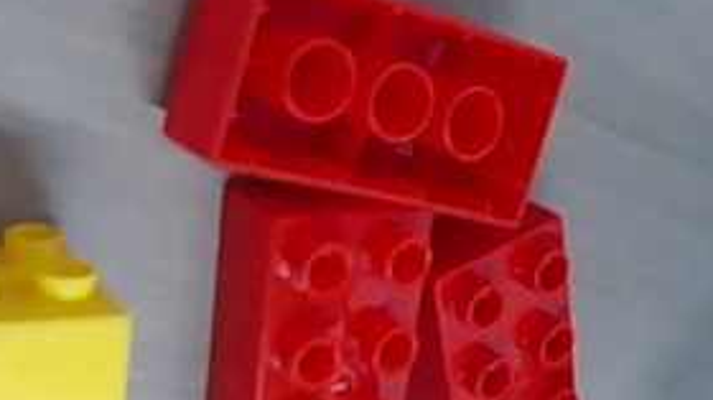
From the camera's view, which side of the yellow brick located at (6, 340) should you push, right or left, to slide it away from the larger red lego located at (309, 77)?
right
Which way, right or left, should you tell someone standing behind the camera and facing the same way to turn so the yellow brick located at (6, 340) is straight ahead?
left
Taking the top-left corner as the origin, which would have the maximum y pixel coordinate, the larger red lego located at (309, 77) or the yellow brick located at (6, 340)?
the yellow brick
